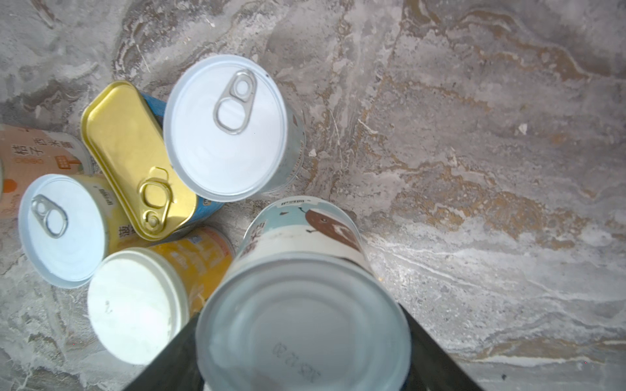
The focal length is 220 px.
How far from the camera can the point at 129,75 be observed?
0.661 feet

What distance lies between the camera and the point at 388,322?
0.226ft

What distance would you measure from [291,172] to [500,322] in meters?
0.183

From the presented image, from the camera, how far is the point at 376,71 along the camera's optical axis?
161 mm

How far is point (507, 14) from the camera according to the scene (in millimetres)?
144

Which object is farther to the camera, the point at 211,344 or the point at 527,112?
the point at 527,112

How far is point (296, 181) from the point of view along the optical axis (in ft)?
0.584

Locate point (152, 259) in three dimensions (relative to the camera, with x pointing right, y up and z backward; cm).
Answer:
(-8.3, -3.7, -12.5)

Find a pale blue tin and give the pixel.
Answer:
(305, 322)

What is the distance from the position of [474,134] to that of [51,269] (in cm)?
31.6

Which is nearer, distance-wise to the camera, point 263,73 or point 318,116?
point 263,73

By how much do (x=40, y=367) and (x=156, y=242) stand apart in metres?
0.274

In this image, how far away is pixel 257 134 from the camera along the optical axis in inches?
4.70

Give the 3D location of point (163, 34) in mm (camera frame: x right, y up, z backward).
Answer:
(-118, 129, -192)

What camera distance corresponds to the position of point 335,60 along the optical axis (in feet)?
0.543

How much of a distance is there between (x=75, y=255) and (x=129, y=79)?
0.148m

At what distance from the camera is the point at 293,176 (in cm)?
17.0

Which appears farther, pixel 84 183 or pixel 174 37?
pixel 174 37
